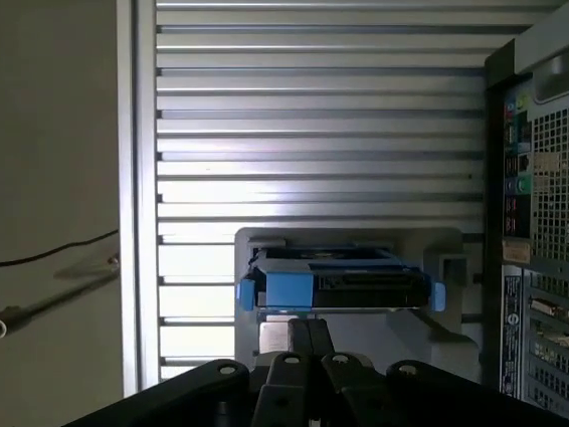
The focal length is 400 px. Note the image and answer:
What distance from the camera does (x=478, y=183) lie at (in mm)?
382

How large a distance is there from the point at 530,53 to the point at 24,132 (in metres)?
1.292

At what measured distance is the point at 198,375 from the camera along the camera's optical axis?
0.108 m

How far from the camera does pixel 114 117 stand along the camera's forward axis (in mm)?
1168

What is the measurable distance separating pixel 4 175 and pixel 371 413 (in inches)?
54.43

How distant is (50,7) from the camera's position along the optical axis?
1164mm

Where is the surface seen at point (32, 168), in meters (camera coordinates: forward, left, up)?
(1.164, 0.749, 0.134)

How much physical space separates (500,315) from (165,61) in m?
0.394

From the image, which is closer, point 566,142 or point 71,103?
point 566,142

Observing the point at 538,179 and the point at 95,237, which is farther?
the point at 95,237

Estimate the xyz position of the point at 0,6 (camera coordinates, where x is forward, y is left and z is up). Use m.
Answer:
(1.160, 0.836, 0.610)

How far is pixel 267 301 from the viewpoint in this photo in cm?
22.3

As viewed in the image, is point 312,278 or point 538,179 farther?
point 538,179

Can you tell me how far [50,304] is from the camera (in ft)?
1.811

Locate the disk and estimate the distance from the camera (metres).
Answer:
[339,285], 0.228 metres

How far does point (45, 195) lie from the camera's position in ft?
3.821

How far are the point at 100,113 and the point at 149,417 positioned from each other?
48.79 inches

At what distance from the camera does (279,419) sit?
3.30 inches
